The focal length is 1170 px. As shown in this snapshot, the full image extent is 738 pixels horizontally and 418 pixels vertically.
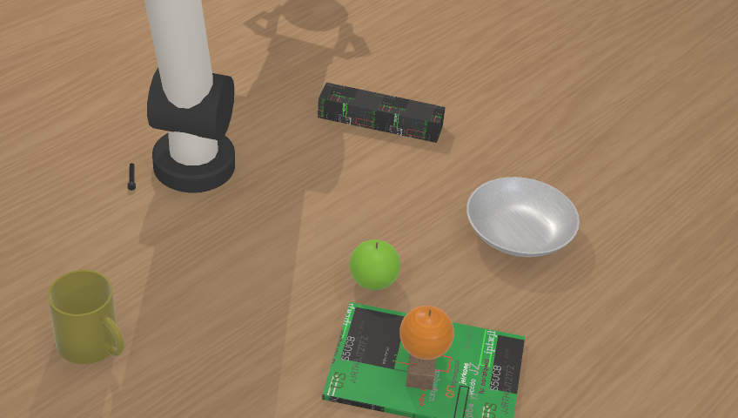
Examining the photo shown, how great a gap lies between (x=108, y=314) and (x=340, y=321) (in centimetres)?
31.4

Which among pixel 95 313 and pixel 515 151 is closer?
pixel 95 313

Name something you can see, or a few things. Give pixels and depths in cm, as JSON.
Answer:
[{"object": "box", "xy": [381, 112], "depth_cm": 188.7}, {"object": "book", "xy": [459, 374], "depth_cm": 153.2}]

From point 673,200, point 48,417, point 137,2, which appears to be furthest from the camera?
point 137,2

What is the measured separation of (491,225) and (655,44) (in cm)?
62.0

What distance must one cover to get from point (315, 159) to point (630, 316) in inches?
21.52

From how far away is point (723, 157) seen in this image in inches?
75.68

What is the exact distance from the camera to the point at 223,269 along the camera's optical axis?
1657mm

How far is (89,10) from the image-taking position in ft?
6.94

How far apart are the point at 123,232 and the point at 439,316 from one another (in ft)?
1.66

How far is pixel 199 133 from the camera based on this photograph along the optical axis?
5.604 feet

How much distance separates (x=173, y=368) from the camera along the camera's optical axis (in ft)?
4.98

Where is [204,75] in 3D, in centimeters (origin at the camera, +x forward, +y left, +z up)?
(164.6, 23.1, 18.8)

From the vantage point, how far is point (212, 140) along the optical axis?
175.6 cm

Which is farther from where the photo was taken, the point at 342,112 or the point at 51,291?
the point at 342,112

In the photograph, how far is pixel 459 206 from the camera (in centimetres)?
178.9

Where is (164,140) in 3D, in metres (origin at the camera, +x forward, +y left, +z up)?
(1.803, 0.316, 0.105)

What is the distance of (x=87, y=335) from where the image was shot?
1480 millimetres
